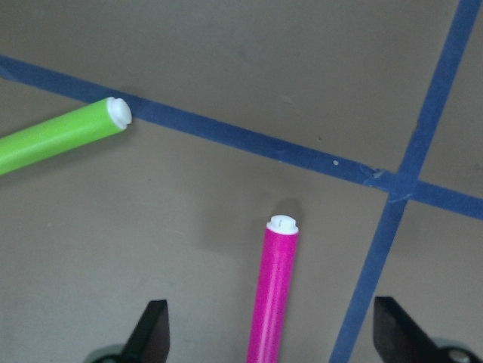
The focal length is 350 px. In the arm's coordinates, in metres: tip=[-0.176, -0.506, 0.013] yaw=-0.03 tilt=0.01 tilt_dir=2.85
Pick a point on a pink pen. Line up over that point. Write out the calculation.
Pink pen: at (279, 252)
Spot straight below the gripper: (268, 302)
Offset right in the image ≈ 0.005 m
Offset up in the image ≈ 0.025 m
Image right, in the arm's axes = (cos(yaw), sin(yaw)) = (cos(-0.03), sin(-0.03)) = (1.000, -0.030)
Image up, in the arm's axes = (-sin(yaw), cos(yaw)) = (0.030, 1.000)
Move = offset right × image right + offset up × image up = 0.005 × (1.000, -0.030) + 0.025 × (0.030, 1.000) = (0.006, 0.025) m
Goal = tip + move = (-0.176, -0.506) + (0.006, 0.025) = (-0.170, -0.481) m
Length of the move = √(0.006² + 0.025²) = 0.026 m
Lined up before the move (within 0.02 m)? 0.026 ≥ 0.02, so no
